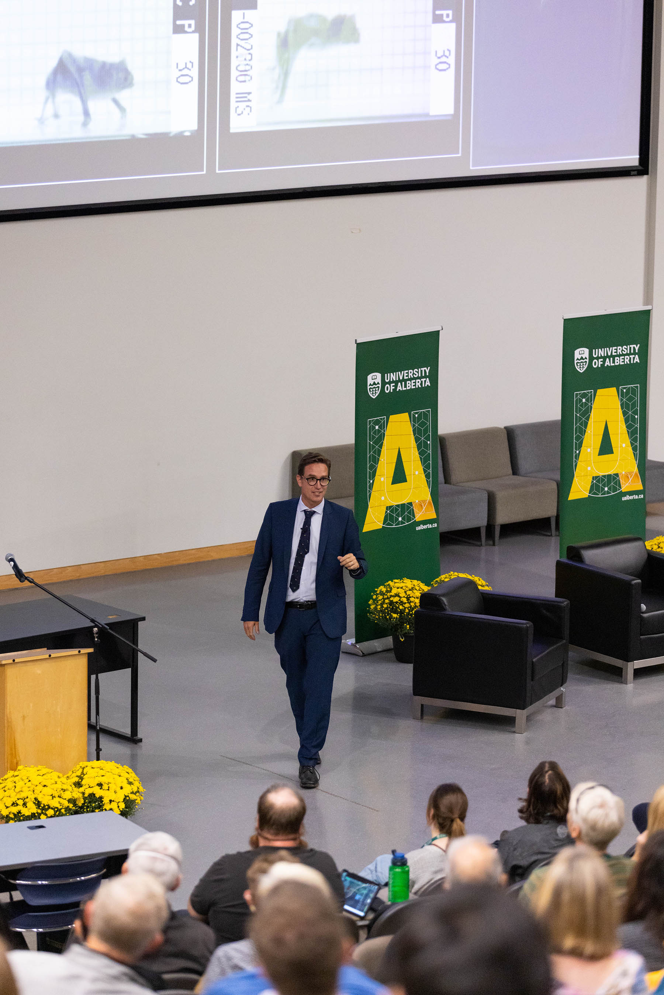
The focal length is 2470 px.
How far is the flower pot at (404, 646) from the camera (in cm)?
1650.5
